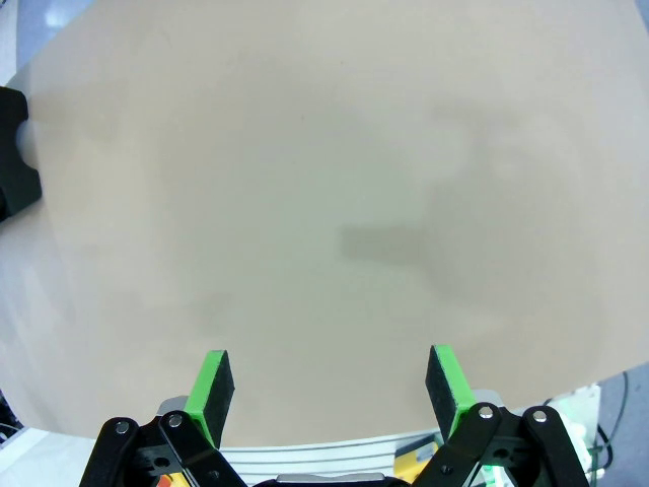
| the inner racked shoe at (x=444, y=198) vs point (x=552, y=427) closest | inner racked shoe not found |
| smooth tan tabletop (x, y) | (x=336, y=182) |
